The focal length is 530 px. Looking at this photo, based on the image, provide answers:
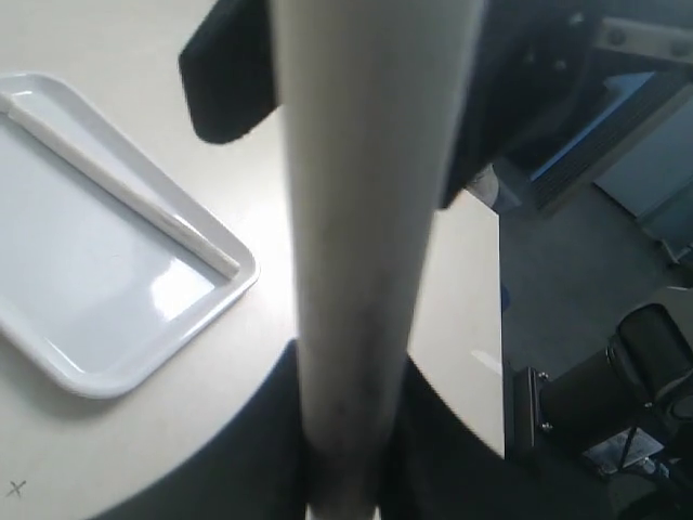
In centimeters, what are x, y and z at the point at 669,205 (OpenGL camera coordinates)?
(263.0, 24.8, -435.8)

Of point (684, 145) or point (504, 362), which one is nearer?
point (504, 362)

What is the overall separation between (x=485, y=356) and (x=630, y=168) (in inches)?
173.61

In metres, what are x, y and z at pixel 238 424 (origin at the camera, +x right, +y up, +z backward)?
(-0.016, -0.028, -0.081)

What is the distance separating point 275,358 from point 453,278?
33.0 centimetres

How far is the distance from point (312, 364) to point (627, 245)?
16.194 ft

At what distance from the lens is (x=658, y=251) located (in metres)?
4.747

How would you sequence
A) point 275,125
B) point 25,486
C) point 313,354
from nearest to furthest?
1. point 313,354
2. point 25,486
3. point 275,125

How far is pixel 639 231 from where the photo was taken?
478.2 centimetres

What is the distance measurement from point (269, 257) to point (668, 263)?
5.002 m

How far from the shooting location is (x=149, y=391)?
33.7 cm

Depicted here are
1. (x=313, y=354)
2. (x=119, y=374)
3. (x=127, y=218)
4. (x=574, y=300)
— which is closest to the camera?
(x=313, y=354)

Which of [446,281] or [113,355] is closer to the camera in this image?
[113,355]

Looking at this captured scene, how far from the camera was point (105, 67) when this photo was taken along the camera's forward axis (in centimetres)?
55.2

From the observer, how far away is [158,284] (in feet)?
1.300

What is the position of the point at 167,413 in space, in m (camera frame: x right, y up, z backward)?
(-0.110, -0.110, -0.333)

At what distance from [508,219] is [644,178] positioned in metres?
1.786

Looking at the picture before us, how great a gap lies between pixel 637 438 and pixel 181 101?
0.573 metres

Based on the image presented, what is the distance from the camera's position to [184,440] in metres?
0.328

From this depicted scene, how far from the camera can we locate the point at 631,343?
0.490 meters

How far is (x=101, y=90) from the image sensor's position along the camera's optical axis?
0.521m

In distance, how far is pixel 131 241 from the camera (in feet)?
1.344

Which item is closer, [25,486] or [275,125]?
[25,486]
